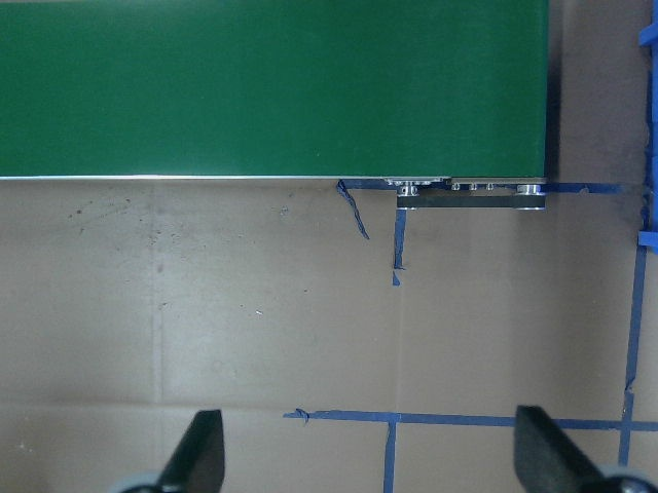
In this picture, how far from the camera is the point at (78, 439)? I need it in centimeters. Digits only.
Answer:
51.0
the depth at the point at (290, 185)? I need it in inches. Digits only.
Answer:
18.9
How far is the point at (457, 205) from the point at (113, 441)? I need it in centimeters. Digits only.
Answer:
42.9
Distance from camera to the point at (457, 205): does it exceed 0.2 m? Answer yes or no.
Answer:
yes
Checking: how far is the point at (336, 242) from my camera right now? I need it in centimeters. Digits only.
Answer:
48.2
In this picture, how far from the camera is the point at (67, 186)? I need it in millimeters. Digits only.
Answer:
489
